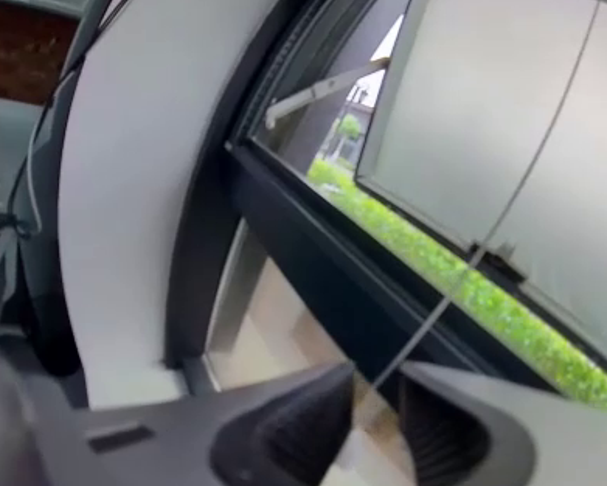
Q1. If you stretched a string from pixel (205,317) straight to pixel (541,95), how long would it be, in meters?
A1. They're about 0.912 m apart.

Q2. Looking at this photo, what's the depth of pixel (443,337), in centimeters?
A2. It's 12.5 cm away.

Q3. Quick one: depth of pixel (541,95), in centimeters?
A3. That's 21.6 cm.

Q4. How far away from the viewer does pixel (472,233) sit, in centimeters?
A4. About 37.3 cm.

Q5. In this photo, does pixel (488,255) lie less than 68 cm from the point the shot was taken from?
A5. Yes.

